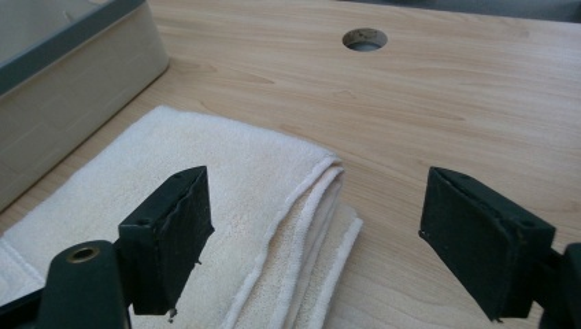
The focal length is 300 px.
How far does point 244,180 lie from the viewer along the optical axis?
0.540 feet

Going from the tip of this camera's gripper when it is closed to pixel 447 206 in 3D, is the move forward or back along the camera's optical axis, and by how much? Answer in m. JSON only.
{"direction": "back", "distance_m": 0.031}

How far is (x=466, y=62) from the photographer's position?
287 mm

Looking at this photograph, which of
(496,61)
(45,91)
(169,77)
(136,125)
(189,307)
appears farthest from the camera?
(169,77)

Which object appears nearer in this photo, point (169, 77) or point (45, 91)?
point (45, 91)

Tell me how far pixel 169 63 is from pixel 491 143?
0.33 meters

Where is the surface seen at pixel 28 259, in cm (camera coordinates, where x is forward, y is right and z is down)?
(15.2, -13.4, 4.9)

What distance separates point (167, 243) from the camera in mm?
67

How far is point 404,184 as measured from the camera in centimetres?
21.0

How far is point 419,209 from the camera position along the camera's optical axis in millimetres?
197

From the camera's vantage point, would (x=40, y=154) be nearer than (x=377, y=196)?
No

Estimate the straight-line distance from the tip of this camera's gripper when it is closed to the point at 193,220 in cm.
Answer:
4.8

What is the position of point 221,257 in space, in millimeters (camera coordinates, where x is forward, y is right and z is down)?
(144, -33, 45)

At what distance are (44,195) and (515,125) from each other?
15.08 inches

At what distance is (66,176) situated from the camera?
0.832 ft

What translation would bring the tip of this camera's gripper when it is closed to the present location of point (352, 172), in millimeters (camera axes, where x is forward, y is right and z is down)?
(110, 38, -1)

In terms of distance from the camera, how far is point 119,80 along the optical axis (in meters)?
0.28

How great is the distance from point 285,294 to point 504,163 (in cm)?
18.4

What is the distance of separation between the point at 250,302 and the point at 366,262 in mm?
80

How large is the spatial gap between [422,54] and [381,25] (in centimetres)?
7.1

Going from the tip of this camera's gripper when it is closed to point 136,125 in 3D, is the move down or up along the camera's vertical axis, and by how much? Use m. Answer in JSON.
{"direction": "up", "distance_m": 0.033}

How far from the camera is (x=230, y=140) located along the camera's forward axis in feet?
0.59

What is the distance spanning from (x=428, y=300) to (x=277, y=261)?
0.294 feet

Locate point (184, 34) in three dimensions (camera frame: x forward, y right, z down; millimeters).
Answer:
(386, -138, -168)

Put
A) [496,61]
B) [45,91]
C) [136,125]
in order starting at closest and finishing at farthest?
[136,125], [45,91], [496,61]

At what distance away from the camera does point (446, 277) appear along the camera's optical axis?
0.555ft

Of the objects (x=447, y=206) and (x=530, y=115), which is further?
(x=530, y=115)
